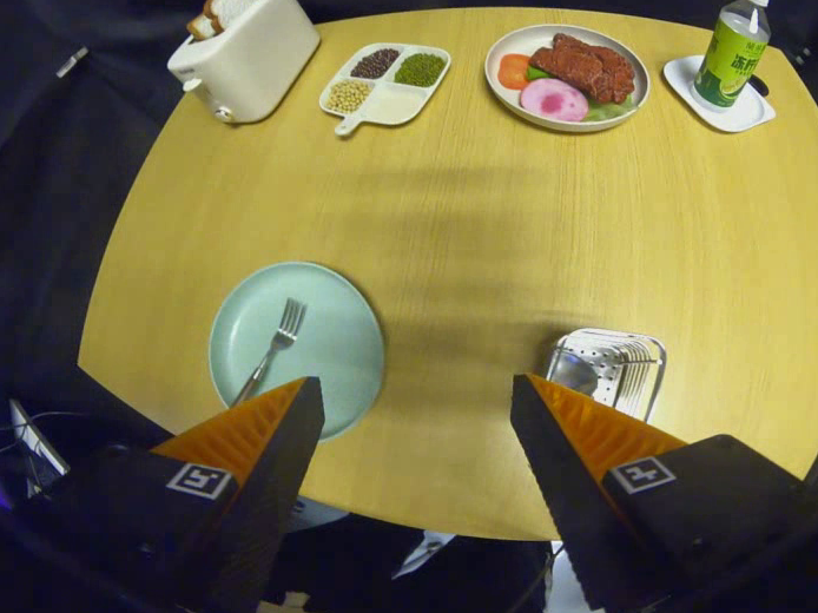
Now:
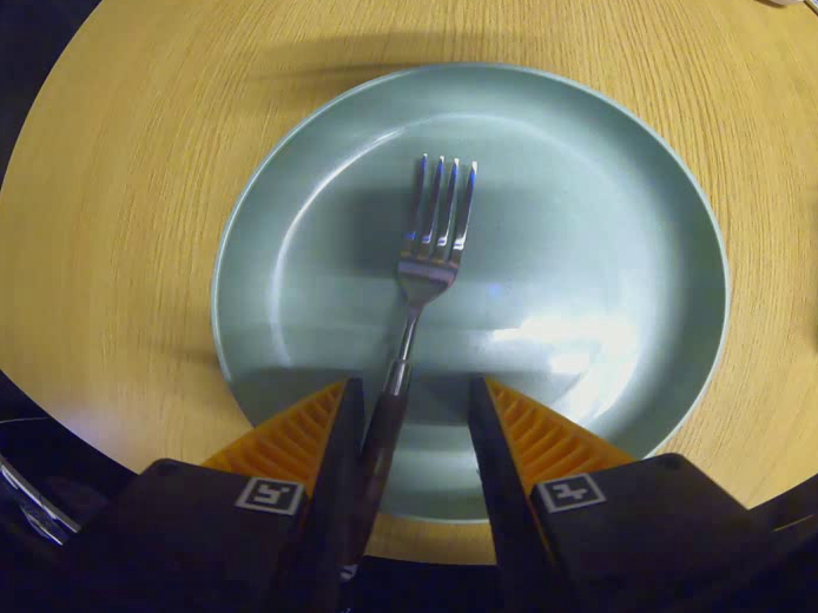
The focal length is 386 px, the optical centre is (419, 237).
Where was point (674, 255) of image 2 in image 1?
[377, 349]
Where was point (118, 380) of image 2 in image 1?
[165, 379]
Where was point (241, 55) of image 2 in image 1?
[230, 233]
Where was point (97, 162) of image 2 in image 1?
[164, 275]
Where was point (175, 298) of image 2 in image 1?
[197, 345]
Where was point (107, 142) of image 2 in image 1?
[169, 265]
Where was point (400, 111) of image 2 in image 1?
[277, 279]
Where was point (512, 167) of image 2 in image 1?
[316, 305]
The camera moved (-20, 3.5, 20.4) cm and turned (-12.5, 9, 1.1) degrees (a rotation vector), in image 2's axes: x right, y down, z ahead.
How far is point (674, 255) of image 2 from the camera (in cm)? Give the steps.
Same point in image 1: (377, 349)
Lens distortion: too large to triangulate
Estimated depth ≈ 14.1 cm
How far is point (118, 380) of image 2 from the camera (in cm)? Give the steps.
Same point in image 1: (165, 379)
Lens distortion: too large to triangulate
Estimated depth ≈ 16.5 cm
